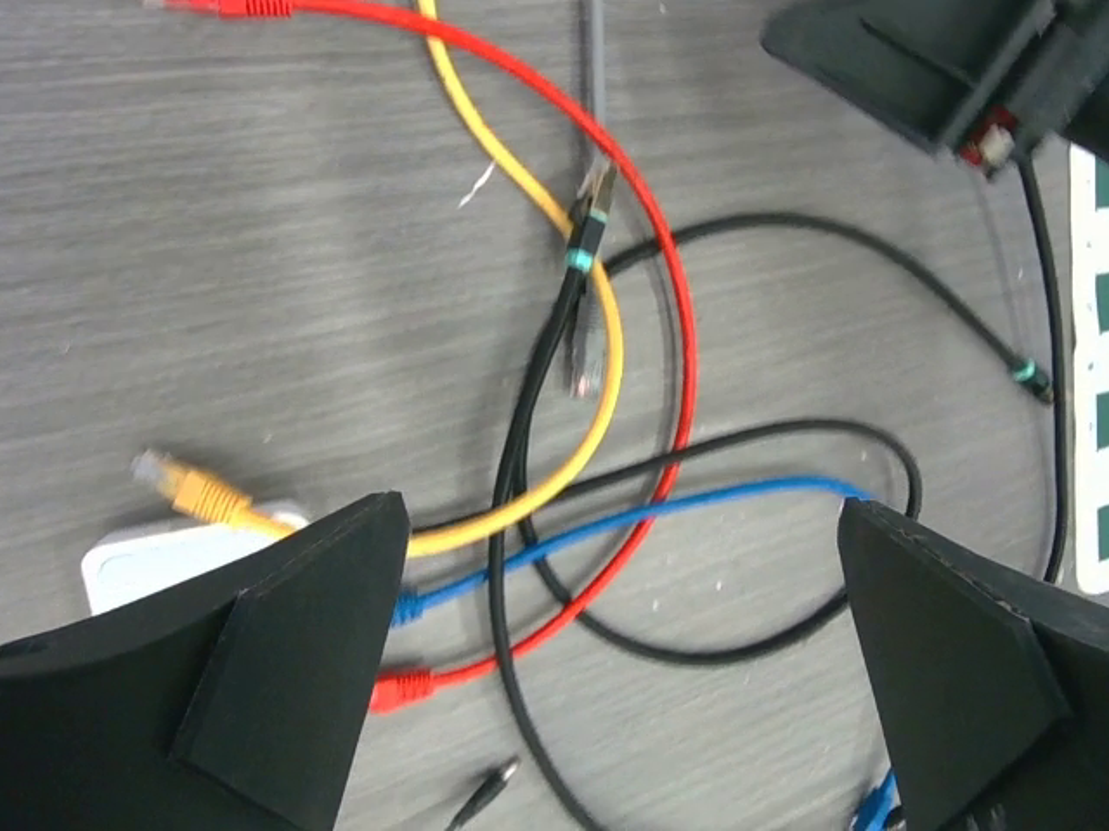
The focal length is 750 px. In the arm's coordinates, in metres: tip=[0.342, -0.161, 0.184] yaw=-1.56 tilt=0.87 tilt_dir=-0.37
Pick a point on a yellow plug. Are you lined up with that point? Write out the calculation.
Yellow plug: at (203, 497)
Spot straight below the gripper: (454, 428)
Offset right in the picture ≈ -0.088 m
Offset up in the picture ≈ -0.017 m
Picture right, in the arm's axes = (cos(yaw), sin(yaw)) = (cos(-1.56), sin(-1.56)) = (0.011, -1.000)
Picture up, in the arm's axes = (-sin(yaw), cos(yaw)) = (1.000, 0.011)
Move = offset right × picture right + offset up × picture up = -0.088 × (0.011, -1.000) + (-0.017) × (1.000, 0.011) = (-0.018, 0.088) m
Goal = tip + move = (0.342, -0.161) + (-0.018, 0.088) = (0.324, -0.073) m
Length of the move = √((-0.018)² + 0.088²) = 0.090 m
Lined up (within 0.02 m)? 0.090 ≥ 0.02, so no
